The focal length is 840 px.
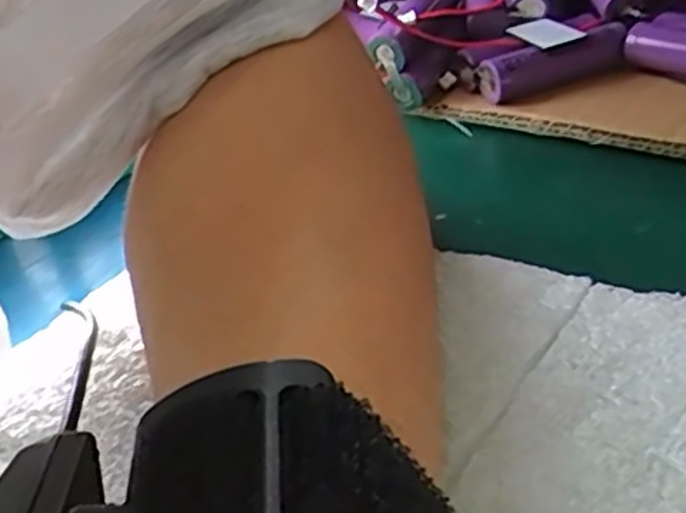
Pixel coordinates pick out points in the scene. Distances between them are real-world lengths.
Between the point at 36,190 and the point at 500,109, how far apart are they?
0.624 ft

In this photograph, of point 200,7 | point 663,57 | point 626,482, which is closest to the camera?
point 626,482

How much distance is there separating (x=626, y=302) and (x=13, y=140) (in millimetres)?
161

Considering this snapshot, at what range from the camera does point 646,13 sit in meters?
0.346

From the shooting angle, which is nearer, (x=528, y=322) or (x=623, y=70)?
(x=528, y=322)

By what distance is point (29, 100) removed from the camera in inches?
7.63

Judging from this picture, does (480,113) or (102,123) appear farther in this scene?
(480,113)

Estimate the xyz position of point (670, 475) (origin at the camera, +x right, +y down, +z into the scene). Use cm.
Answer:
(6.7, 4.5, 17.2)

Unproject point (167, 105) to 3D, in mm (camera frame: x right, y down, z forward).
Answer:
(-46, -39, 217)

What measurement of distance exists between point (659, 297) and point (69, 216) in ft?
0.530

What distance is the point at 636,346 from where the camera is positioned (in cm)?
20.3

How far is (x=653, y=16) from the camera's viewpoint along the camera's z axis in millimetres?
342

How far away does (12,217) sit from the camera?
225 mm

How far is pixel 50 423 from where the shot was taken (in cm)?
20.6

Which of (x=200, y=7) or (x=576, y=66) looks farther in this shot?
(x=576, y=66)

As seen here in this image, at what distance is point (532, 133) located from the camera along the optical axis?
334 millimetres

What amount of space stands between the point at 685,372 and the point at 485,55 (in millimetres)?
182

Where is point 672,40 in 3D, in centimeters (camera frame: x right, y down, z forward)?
(13.5, -8.8, 34.0)

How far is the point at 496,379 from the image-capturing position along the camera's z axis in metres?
0.201

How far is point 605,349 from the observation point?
203 millimetres

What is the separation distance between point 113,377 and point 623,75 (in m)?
0.249

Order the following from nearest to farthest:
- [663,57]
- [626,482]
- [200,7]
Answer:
[626,482] → [200,7] → [663,57]
